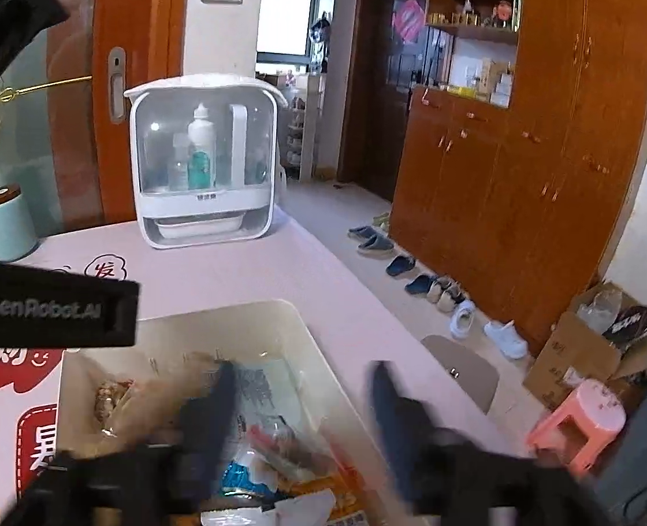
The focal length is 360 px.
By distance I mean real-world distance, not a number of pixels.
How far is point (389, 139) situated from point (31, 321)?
3106mm

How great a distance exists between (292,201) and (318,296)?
7.859ft

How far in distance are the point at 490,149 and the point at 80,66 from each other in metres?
1.715

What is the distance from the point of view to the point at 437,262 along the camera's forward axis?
6.741 feet

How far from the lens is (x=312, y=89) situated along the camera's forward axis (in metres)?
2.936

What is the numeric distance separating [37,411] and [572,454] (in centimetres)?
155.7

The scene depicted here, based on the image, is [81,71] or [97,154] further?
[97,154]

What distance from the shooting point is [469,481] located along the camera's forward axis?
0.207ft

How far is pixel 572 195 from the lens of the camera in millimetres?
1233

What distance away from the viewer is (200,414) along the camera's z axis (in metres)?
0.092

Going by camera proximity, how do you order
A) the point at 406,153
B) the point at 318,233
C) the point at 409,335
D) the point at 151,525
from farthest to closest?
the point at 318,233 → the point at 406,153 → the point at 409,335 → the point at 151,525

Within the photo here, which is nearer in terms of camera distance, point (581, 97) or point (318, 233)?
point (581, 97)

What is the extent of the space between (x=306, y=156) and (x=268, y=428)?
10.400ft

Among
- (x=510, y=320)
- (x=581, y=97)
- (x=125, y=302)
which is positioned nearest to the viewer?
(x=125, y=302)

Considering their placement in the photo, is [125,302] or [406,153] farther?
[406,153]

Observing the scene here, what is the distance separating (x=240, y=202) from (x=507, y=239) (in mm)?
1458

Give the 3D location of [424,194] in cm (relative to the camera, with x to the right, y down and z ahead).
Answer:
(61.6, -41.6, 205.8)

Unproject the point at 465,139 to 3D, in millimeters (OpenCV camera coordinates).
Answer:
(764, -662, 1708)

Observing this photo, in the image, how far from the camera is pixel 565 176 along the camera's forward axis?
49.03 inches

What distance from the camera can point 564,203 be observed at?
4.191 feet

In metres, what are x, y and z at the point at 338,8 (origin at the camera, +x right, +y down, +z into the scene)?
(0.174, -2.319, 2.609)

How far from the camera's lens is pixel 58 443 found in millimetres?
185

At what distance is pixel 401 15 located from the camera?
2.384m
